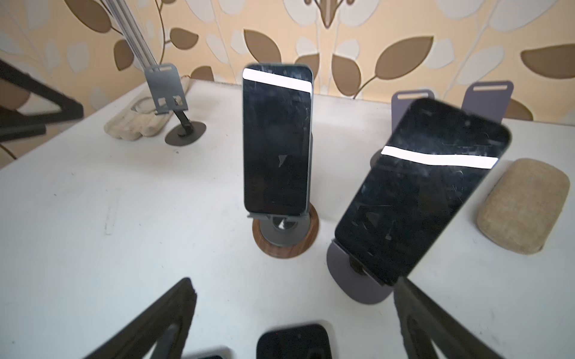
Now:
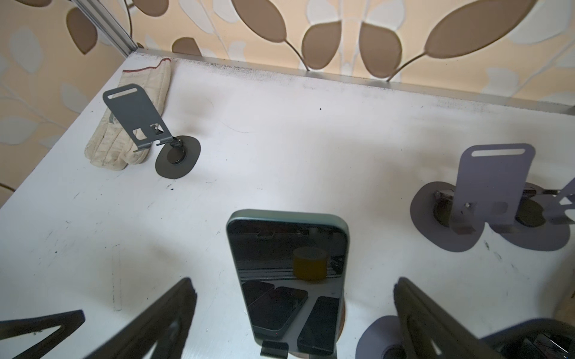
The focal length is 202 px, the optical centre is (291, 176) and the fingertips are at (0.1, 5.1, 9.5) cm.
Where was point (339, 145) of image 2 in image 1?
[318, 127]
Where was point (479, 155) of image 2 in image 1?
[402, 98]
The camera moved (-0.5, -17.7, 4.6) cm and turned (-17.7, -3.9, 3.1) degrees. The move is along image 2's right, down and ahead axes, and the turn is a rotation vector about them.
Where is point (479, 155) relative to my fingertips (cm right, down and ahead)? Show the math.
Same point in image 1: (402, 98)
Lens distortion: small
With the camera's turn undone = (402, 98) rotated by (17.7, 3.9, -3.1) degrees = (439, -1)
Shift in y = -1 - 155 = -156 px
Pixels from centre = -1 - 176 = -177 px
Depth = (focal length · move down - pixels from centre · move ahead) / shift = (202 · (-17.7) - (-177) · 4.6) / (-156) = (-3575.4 - (-814.2)) / (-156) = -2761.2 / (-156) = 17.7 cm
Right of the camera ≈ 16.4 cm
Down from the camera ≈ -1.7 cm
Offset = (right, down, depth) - fingertips = (16.4, -1.7, 17.7) - (0.1, 5.1, 9.5) = (16.3, -6.8, 8.2) cm
Between the fingers? no
